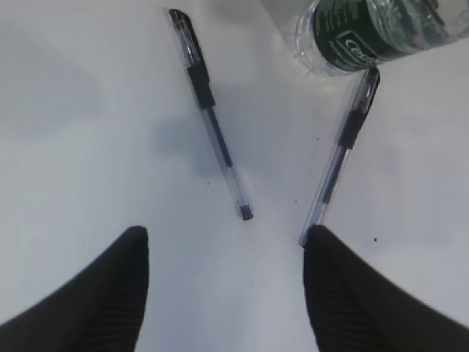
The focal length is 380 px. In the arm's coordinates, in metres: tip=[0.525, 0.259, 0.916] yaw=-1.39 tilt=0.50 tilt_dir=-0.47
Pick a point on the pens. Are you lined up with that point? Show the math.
Pens: pixel (208, 110)
Where the gripper would land: (158, 203)
Gap right in the picture ≈ 0.034 m
Gap up in the picture ≈ 0.064 m
Picture right, in the arm's axes = (cos(yaw), sin(yaw)) = (cos(-1.39), sin(-1.39)) = (0.180, -0.984)
Picture up, in the arm's axes = (-sin(yaw), cos(yaw)) = (0.984, 0.180)
Move = gap right × picture right + gap up × picture up = 0.034 × (0.180, -0.984) + 0.064 × (0.984, 0.180) = (0.069, -0.022) m
New position = tip + move = (0.525, 0.259) + (0.069, -0.022) = (0.594, 0.237) m
Length of the move = √(0.069² + (-0.022)²) = 0.072 m
Lined up (within 0.02 m)? 0.072 ≥ 0.02, so no
